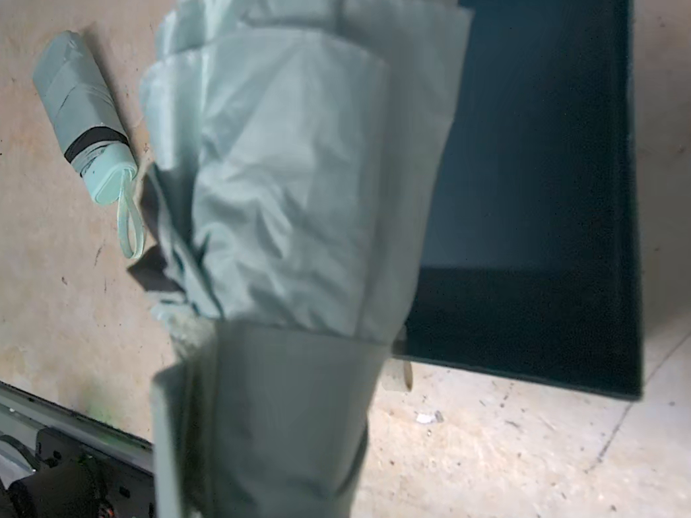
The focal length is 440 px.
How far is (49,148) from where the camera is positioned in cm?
43.1

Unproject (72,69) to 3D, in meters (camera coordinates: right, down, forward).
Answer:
(-0.243, -0.159, 0.353)

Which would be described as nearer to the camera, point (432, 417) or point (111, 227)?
point (432, 417)

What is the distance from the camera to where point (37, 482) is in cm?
31.2

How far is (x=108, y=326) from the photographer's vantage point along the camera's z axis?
0.376 meters

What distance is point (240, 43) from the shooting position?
0.200ft

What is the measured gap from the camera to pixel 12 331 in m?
0.465

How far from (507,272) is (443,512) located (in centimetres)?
11.8

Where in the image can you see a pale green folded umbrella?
[296,166]

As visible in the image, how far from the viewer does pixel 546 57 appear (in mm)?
220

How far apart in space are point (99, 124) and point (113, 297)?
0.144 m

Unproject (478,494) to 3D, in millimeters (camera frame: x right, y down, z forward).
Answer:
(61, 107, 236)

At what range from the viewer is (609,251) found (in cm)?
21.2

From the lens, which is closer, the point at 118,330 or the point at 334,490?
the point at 334,490

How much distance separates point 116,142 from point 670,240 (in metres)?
0.361

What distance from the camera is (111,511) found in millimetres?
345

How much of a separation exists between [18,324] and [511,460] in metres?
0.511
